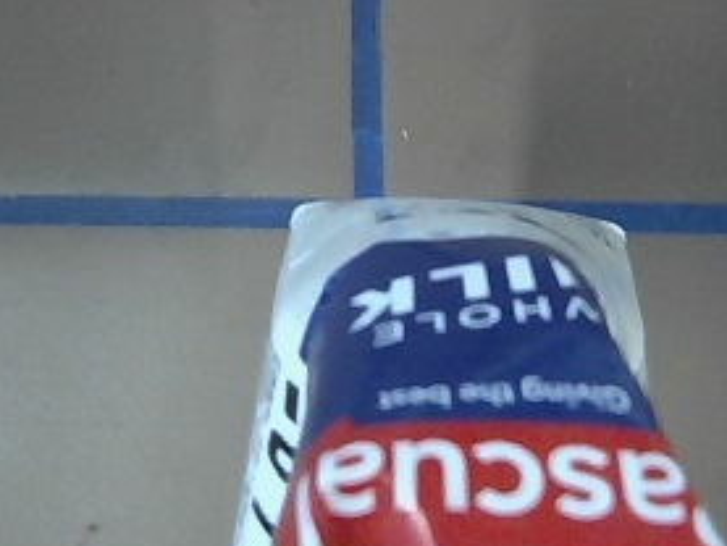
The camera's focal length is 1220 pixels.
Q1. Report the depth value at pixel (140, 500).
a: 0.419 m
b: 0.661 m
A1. a: 0.419 m

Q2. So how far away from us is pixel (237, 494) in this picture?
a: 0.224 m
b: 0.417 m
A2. b: 0.417 m

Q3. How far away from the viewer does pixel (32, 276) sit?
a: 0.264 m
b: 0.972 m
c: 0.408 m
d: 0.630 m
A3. c: 0.408 m

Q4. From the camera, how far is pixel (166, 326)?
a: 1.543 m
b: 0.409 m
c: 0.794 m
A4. b: 0.409 m

